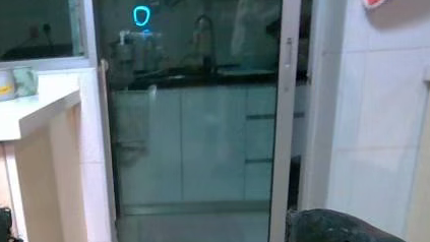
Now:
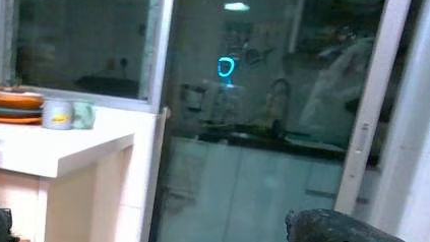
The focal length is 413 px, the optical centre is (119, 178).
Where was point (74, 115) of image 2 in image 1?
[16, 83]
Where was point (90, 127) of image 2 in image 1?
[35, 92]
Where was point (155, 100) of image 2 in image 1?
[91, 53]
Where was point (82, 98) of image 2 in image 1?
[19, 65]
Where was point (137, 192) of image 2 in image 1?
[94, 148]
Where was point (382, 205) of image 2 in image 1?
[315, 111]
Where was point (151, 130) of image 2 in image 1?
[95, 83]
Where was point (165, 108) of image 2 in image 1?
[102, 60]
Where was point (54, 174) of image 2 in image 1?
[18, 135]
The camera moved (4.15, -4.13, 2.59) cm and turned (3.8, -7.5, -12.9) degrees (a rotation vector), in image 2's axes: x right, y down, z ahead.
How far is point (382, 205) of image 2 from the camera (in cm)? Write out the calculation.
In image 1: (315, 111)
Lens distortion: small
With the camera's turn undone = (315, 111) rotated by (-3.8, 7.5, 12.9) degrees = (392, 189)
Parallax in y = 189 - 205 = -16 px
Pixels from centre = 189 - 178 = 11 px
Depth = (focal length * move down - pixels from centre * move ahead) / parallax = (413 * (-4.13) - 11 * 2.59) / (-16) = (-1705.69 - 28.49) / (-16) = -1734.18 / (-16) = 108.4 cm
